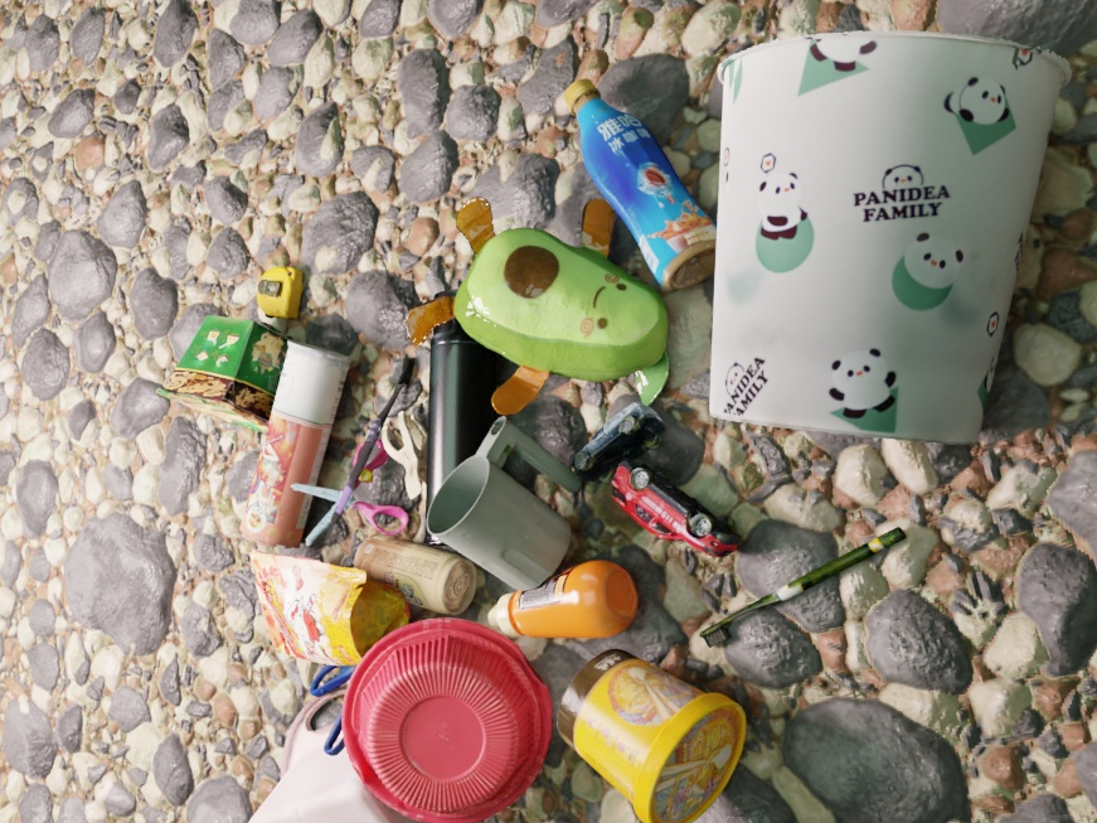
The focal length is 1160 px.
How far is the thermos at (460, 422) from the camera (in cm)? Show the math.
Opposite edges: (436, 325), (433, 503)
Actual span parallel to the image plane ≈ 16.9 cm
Apparent span = √((436 - 433)² + (503 - 325)²) = 178 px
Distance = focal length · actual span / apparent span = 1160 · 16.9 / 178 = 110.1 cm
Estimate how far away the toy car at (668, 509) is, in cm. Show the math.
Opposite edges: (615, 469), (735, 551)
Actual span parallel to the image plane ≈ 12.2 cm
Apparent span = √((735 - 615)² + (551 - 469)²) = 145 px
Distance = focal length · actual span / apparent span = 1160 · 12.2 / 145 = 97.6 cm
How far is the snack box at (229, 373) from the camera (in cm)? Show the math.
Opposite edges: (157, 391), (264, 429)
Actual span parallel to the image plane ≈ 12.6 cm
Apparent span = √((264 - 157)² + (429 - 391)²) = 114 px
Distance = focal length · actual span / apparent span = 1160 · 12.6 / 114 = 128.2 cm
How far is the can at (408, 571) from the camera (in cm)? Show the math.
Opposite edges: (355, 553), (475, 593)
Actual span parallel to the image plane ≈ 12.4 cm
Apparent span = √((475 - 355)² + (593 - 553)²) = 126 px
Distance = focal length · actual span / apparent span = 1160 · 12.4 / 126 = 114.2 cm
